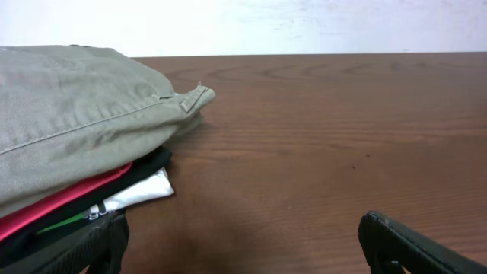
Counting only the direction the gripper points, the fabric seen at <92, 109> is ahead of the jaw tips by 10.7cm.
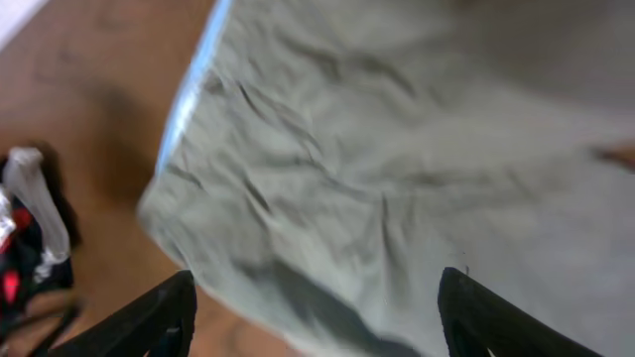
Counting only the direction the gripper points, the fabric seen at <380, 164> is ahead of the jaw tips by 20.1cm.
